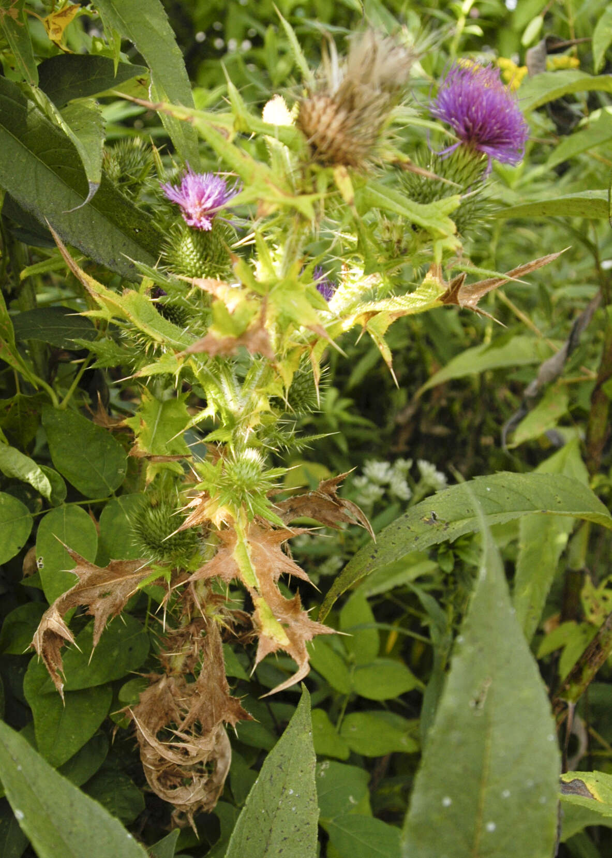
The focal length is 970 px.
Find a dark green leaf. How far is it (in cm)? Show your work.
Pixel: (62, 714)
Opposite edges: (29, 663), (83, 744)
Size in pixels = sqrt((83 - 29)^2 + (744 - 663)^2) = 97 px
True size: about 3.4 cm
Distance = focal length * true size / size in pixels = 970 * 3.4 / 97 = 34.0 cm
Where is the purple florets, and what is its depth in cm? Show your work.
Pixel: (481, 113)
Opposite edges: (448, 71), (520, 159)
Size in pixels = sqrt((520 - 448)^2 + (159 - 71)^2) = 114 px
True size: about 3.8 cm
Distance = focal length * true size / size in pixels = 970 * 3.8 / 114 = 32.3 cm
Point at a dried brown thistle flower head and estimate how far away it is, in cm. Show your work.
Pixel: (354, 99)
Opposite edges: (319, 162), (388, 37)
Size in pixels = sqrt((388 - 319)^2 + (162 - 37)^2) = 143 px
True size: about 3.8 cm
Distance = focal length * true size / size in pixels = 970 * 3.8 / 143 = 25.8 cm
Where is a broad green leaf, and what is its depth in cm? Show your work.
Pixel: (543, 544)
Opposite edges: (524, 635), (571, 441)
Size in pixels = sqrt((571 - 524)^2 + (635 - 441)^2) = 200 px
True size: about 9.5 cm
Distance = focal length * true size / size in pixels = 970 * 9.5 / 200 = 46.1 cm
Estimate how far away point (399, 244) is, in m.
0.306
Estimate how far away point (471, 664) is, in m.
0.205
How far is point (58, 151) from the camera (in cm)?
33.2
